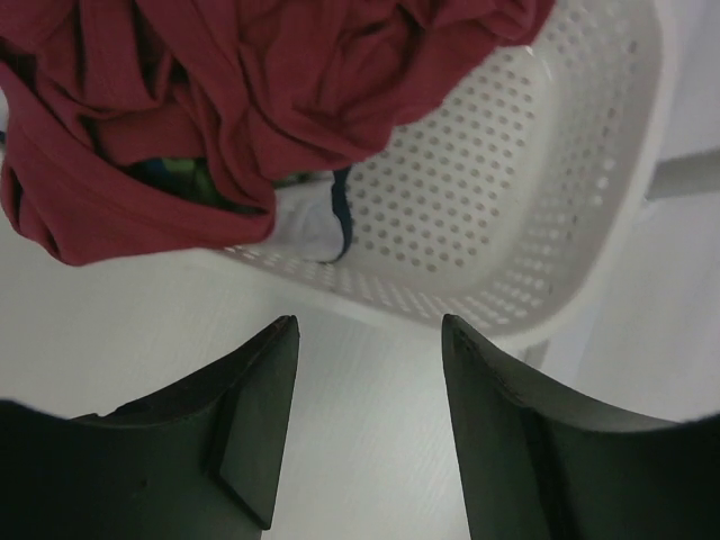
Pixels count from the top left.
camera range to the surface at (18,244)	298 mm
range to the surface at (422,361)	323 mm
extra camera distance the surface at (529,358) compared to the surface at (149,88)	134 mm
